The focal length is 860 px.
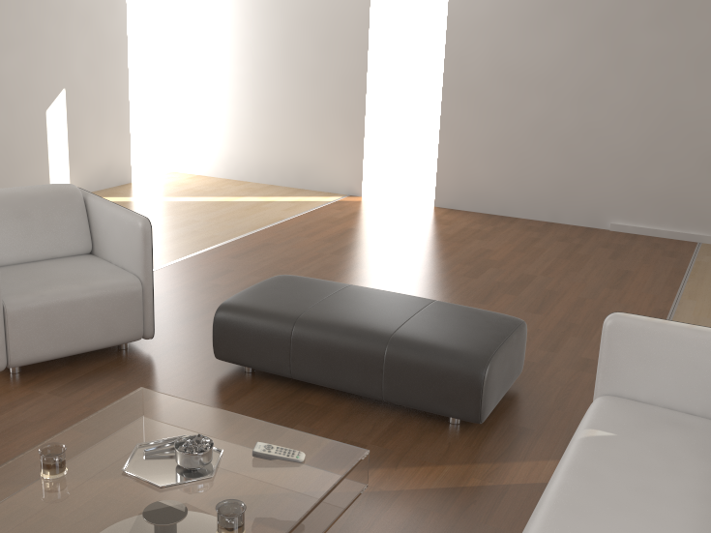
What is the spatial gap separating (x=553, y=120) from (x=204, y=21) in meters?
3.47

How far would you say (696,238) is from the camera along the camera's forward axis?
6.72 metres

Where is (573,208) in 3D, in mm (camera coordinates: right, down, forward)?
(1772, -474, 7082)

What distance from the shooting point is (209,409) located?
290 centimetres

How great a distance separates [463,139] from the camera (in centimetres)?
734

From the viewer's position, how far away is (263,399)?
3691mm

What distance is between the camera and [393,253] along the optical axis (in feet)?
19.8

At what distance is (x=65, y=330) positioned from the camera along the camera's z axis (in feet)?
12.5

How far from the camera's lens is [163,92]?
855 centimetres

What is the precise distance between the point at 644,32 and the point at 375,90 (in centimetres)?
235

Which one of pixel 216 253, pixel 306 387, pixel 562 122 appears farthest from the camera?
pixel 562 122

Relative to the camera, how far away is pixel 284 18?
7.79 meters

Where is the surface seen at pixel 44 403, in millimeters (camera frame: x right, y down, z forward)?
(-1304, 575, 3542)

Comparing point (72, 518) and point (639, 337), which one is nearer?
point (72, 518)

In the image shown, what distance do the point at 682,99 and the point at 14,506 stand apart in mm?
5751

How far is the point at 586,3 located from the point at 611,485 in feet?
16.8

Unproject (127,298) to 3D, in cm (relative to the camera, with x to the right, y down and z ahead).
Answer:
(-107, 15, 398)

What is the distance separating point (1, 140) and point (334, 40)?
117 inches

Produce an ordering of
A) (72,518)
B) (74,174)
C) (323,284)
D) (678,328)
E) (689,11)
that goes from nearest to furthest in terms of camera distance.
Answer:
(72,518) < (678,328) < (323,284) < (689,11) < (74,174)

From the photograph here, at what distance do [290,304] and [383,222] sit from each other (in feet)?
10.5

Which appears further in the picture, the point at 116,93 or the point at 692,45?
the point at 116,93

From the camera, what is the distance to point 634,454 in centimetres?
258

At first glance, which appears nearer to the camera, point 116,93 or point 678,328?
point 678,328
